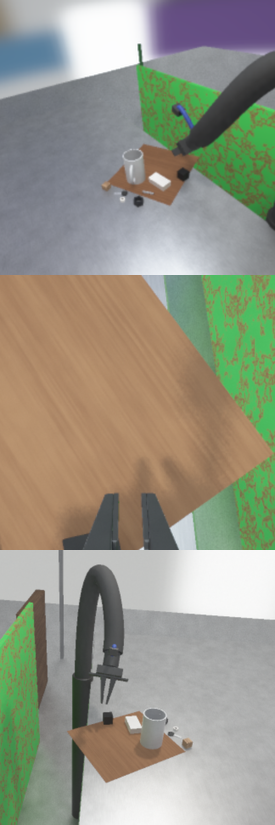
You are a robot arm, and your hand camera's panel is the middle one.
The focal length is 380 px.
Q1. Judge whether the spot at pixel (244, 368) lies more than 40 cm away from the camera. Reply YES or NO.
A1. YES

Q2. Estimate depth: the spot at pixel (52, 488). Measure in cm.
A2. 25.2

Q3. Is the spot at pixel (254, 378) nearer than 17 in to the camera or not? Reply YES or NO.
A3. NO

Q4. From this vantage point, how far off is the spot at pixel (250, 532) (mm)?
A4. 1009

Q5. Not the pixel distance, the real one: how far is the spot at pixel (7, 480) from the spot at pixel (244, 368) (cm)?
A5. 85.3

